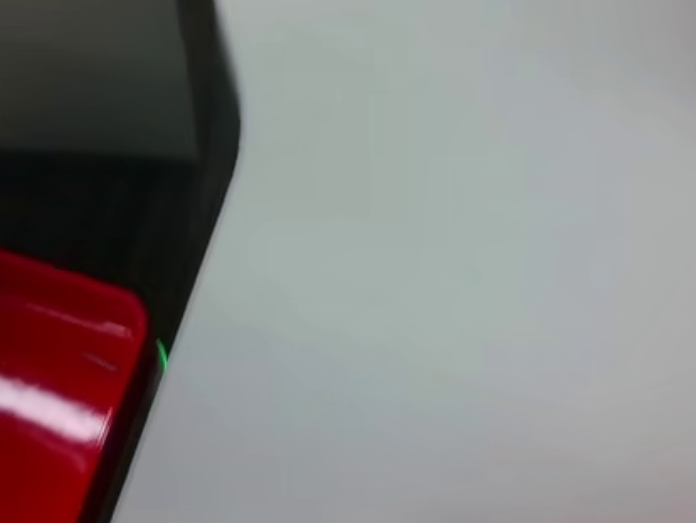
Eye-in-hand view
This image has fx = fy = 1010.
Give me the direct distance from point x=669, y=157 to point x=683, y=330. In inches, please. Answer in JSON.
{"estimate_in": 1.6}
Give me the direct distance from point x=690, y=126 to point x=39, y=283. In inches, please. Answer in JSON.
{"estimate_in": 21.8}
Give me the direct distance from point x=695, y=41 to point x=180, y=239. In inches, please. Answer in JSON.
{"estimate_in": 29.8}
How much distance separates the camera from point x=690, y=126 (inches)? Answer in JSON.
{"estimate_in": 9.3}
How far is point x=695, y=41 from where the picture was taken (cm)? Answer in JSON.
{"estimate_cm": 24.2}
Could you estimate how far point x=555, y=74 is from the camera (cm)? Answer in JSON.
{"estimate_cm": 23.8}
